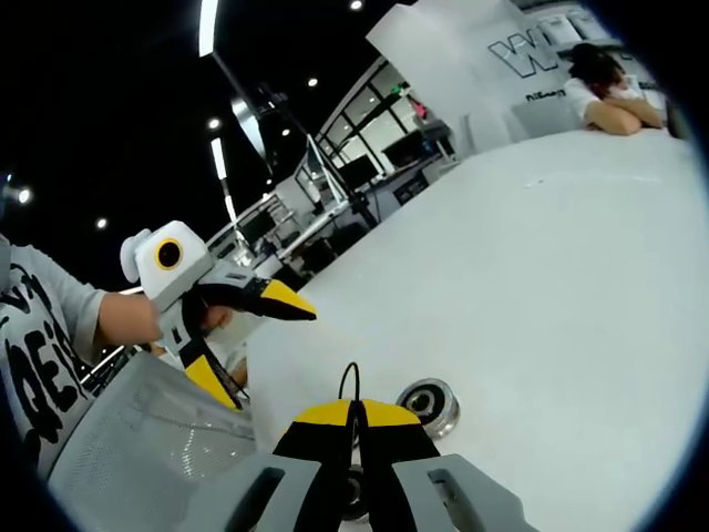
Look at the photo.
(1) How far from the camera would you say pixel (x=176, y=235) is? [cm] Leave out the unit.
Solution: 15.3
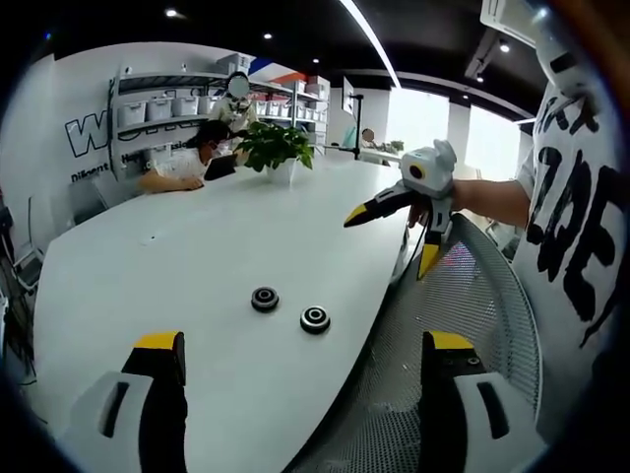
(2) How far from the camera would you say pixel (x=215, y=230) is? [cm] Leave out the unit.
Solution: 53.7
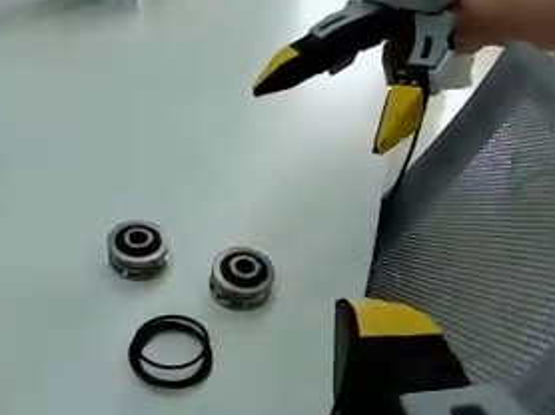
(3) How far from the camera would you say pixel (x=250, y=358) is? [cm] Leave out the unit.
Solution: 24.7
